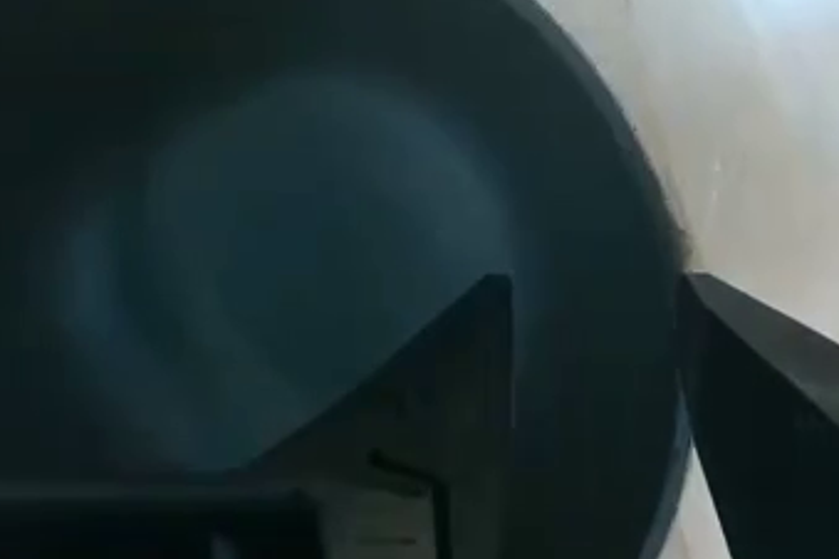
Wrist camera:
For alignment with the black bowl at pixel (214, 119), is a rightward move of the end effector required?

nope

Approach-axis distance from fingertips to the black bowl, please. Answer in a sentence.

To be level with the black bowl, the gripper must still advance 8.4 cm.

